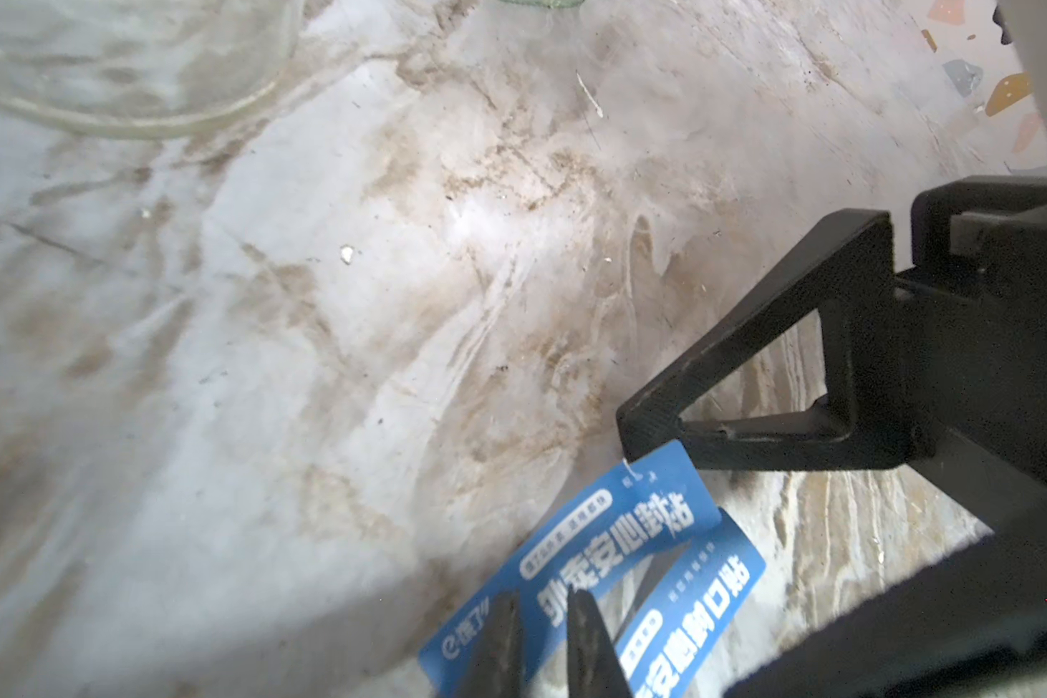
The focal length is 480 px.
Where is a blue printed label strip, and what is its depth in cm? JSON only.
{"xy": [671, 636], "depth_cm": 11.1}
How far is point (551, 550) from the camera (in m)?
0.10
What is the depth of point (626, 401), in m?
0.12
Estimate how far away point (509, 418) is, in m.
0.11
